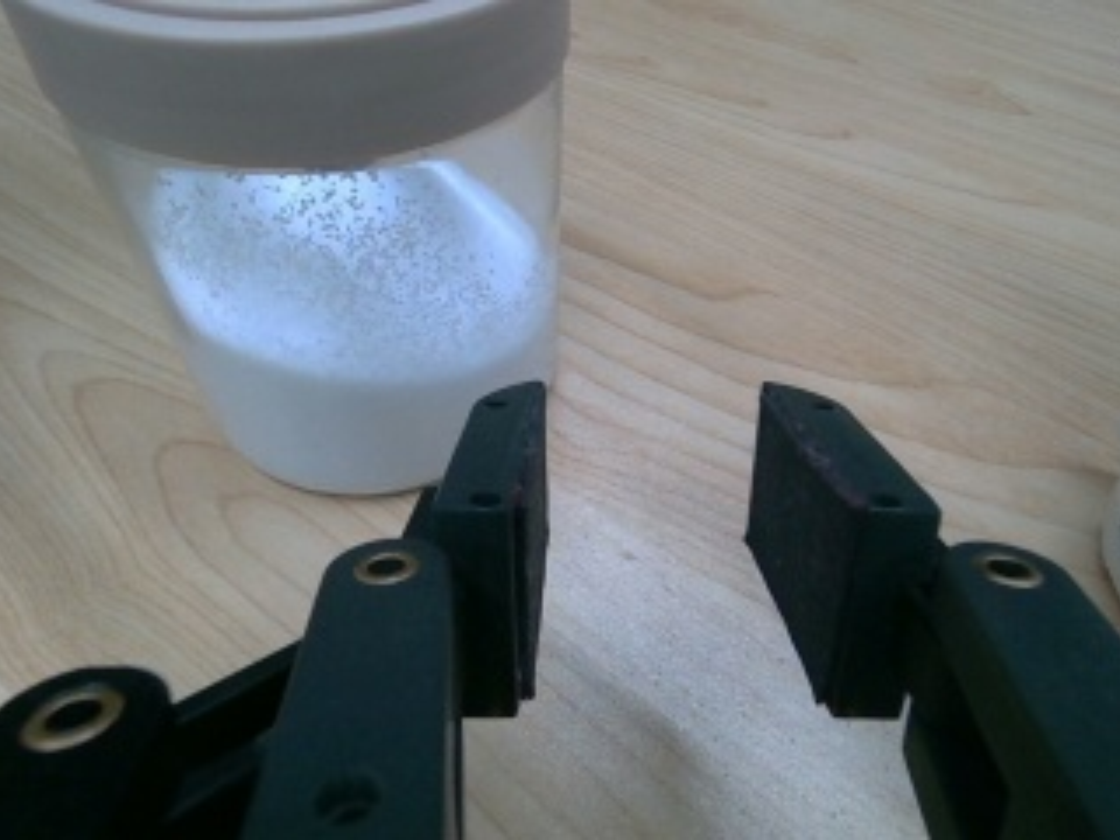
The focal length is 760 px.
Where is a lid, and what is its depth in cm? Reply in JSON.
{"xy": [229, 82], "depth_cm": 8.7}
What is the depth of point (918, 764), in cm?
7.2
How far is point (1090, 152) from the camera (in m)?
0.26
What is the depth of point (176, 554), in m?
0.14
